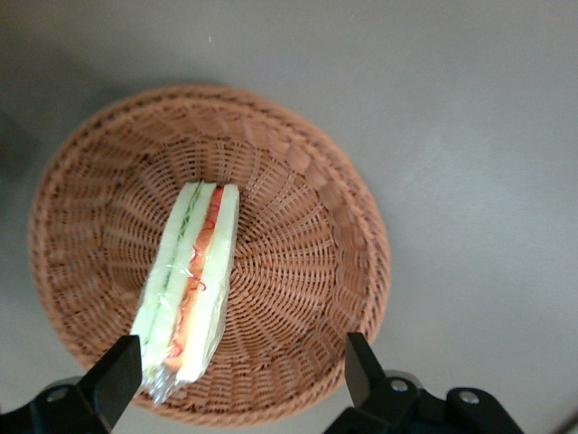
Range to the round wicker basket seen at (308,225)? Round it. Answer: About 31 cm from the camera.
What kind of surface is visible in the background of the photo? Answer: It is a plain, smooth grey surface.
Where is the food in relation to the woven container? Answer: The wrapped sandwich is inside the wicker basket.
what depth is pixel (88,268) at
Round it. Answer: About 32 cm.
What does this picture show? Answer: A wrapped sandwich lies in a round brown wicker basket on a grey surface, with two black gripper fingers at the bottom edge of the view.
